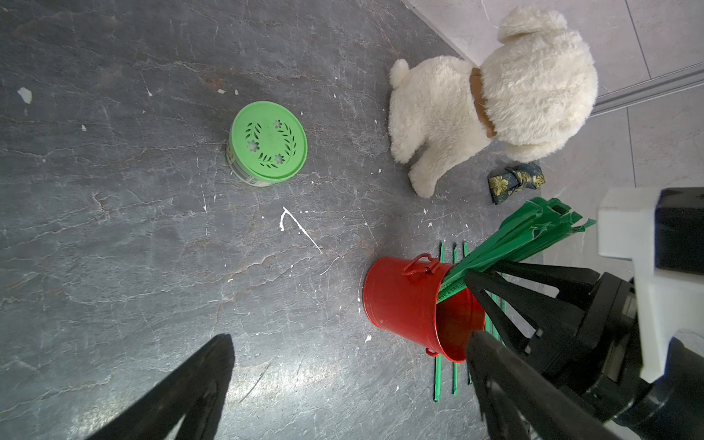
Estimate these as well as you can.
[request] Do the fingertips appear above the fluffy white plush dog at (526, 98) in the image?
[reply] no
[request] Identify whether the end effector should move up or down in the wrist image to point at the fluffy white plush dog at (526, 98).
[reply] up
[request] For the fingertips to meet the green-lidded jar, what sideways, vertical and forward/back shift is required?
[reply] left 7.3 cm, then up 3.8 cm, then forward 15.6 cm
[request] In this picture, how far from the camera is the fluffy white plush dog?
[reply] 26.4 cm
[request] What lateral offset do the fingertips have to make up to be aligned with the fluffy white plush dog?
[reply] right 18.8 cm
